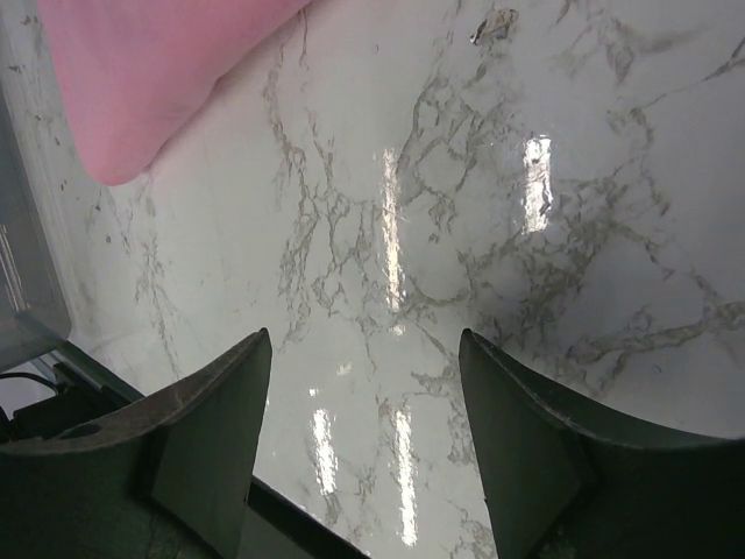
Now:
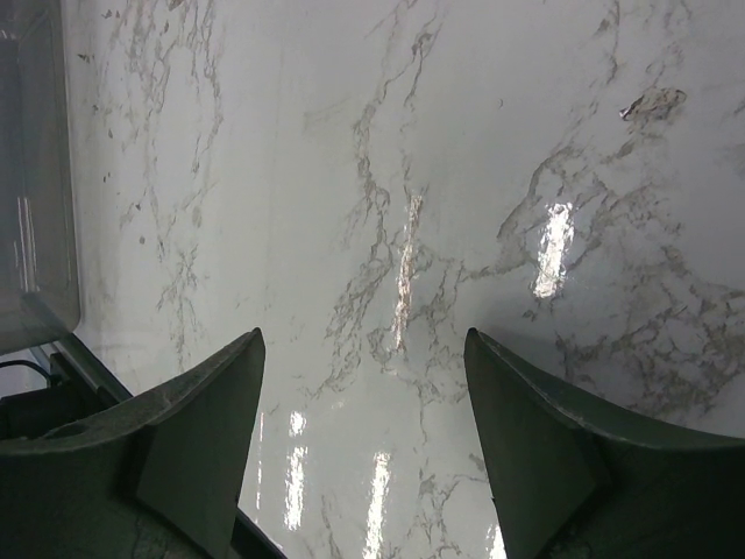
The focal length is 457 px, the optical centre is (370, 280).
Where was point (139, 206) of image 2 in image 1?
[98, 207]
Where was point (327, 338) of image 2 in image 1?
[280, 295]
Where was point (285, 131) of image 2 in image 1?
[207, 109]
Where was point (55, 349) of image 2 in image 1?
[56, 360]
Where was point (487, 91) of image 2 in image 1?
[364, 39]
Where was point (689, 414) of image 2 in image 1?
[567, 297]
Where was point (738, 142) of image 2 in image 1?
[563, 49]
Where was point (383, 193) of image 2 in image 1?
[299, 152]
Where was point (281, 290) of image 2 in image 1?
[234, 260]
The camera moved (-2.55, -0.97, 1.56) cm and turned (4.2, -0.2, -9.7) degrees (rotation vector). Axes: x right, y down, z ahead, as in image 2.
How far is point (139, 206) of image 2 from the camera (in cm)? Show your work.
Match in image 1: (98, 207)
Lens distortion: small
Without the rotation = (98, 207) rotated by (-4.2, 0.2, 9.7) degrees = (117, 197)
Disparity in x = 117 - 139 = -22 px
Pixels from centre = 117 - 370 = -253 px
Depth = (focal length * move right - pixels from centre * move ahead) / disparity = (457 * (-2.55) - (-253) * 1.56) / (-22) = (-1165.35 - (-394.68)) / (-22) = -770.67 / (-22) = 35.0 cm
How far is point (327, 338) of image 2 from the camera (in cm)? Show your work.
Match in image 1: (280, 295)
Lens distortion: small
Without the rotation = (280, 295) rotated by (-4.2, 0.2, 9.7) degrees = (277, 313)
Disparity in x = 277 - 327 = -50 px
Pixels from centre = 277 - 370 = -93 px
Depth = (focal length * move right - pixels from centre * move ahead) / disparity = (457 * (-2.55) - (-93) * 1.56) / (-50) = (-1165.35 - (-145.08)) / (-50) = -1020.27 / (-50) = 20.4 cm
